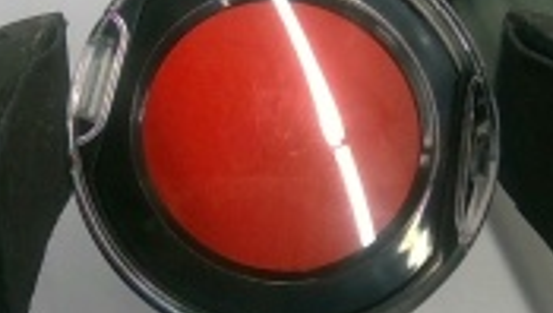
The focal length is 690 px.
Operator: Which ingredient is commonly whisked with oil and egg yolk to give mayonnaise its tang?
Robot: Vinegar or lemon juice
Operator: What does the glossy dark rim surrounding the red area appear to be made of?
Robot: Plastic
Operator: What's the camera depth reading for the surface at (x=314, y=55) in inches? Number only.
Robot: 3.5
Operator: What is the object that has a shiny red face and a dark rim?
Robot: A round case
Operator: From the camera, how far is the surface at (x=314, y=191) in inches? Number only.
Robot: 3.4
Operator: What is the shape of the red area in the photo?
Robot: The red area is circular.
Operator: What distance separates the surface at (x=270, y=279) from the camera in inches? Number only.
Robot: 3.4
